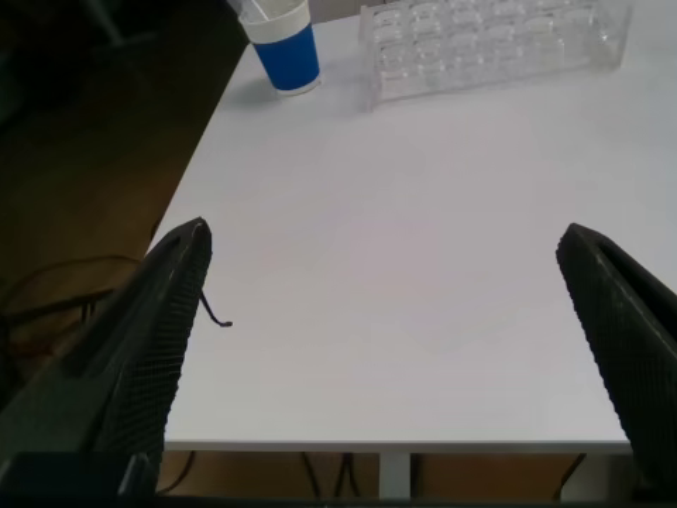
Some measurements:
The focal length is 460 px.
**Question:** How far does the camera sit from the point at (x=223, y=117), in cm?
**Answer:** Around 54.2 cm.

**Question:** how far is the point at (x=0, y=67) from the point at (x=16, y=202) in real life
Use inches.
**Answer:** It comes to 48.8 in.

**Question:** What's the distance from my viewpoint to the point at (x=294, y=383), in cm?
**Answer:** 29.8 cm, roughly.

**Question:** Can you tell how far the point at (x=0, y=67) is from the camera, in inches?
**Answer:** Approximately 109.5 in.

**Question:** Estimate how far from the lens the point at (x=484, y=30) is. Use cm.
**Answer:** I'd estimate 41.2 cm.

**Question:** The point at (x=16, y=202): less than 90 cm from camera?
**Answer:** Nope

